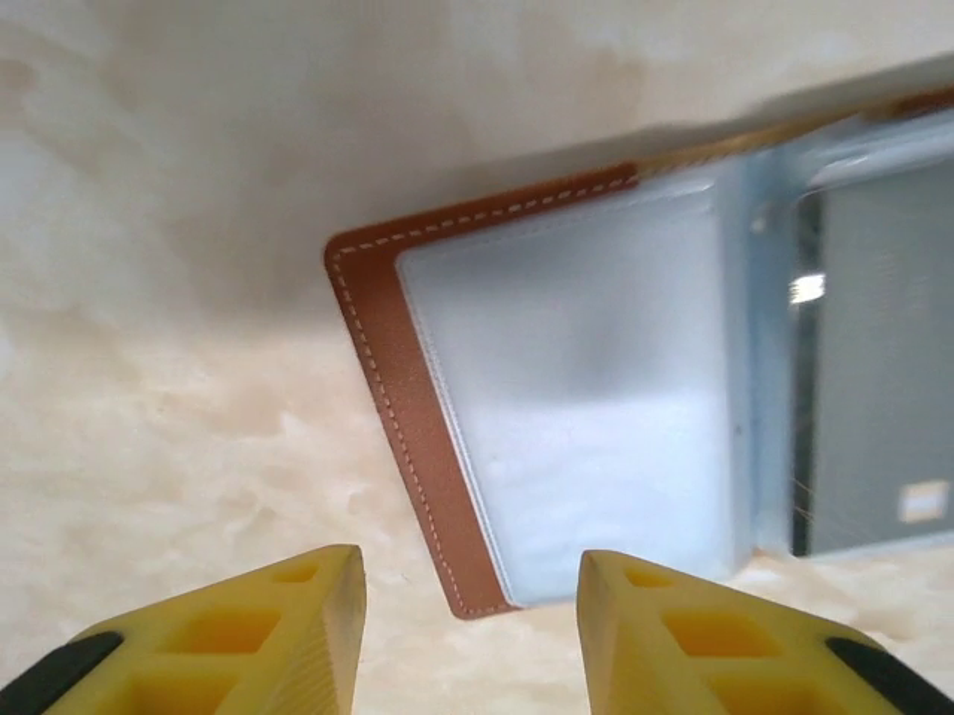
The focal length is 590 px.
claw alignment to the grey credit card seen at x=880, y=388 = 8 cm right / 2 cm up
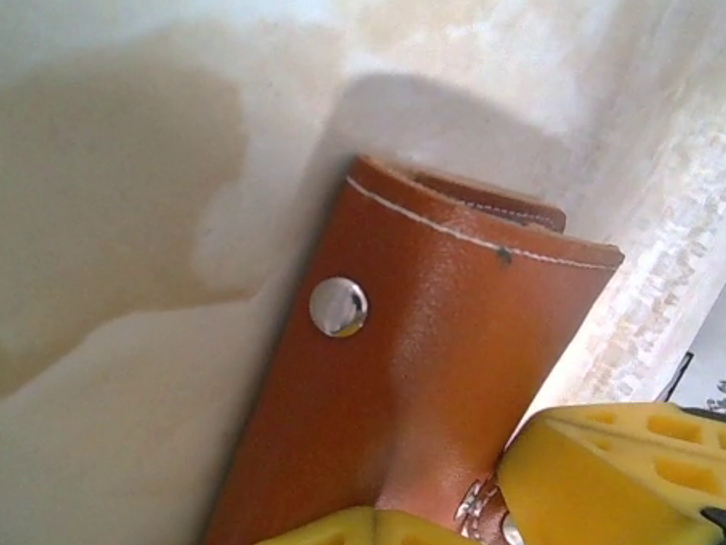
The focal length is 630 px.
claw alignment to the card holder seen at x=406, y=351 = 0 cm right / 3 cm up
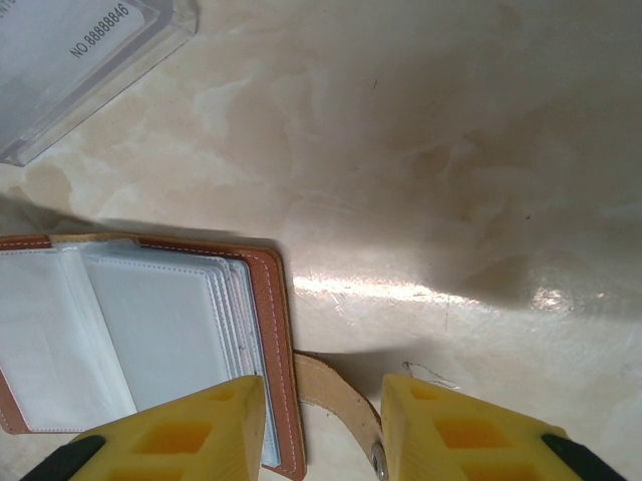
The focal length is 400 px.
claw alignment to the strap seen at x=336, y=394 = 0 cm right / 4 cm down
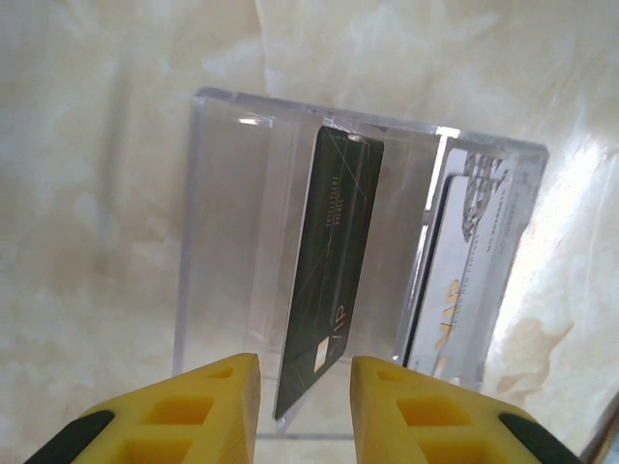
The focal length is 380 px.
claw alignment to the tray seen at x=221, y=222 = 4 cm left / 0 cm up
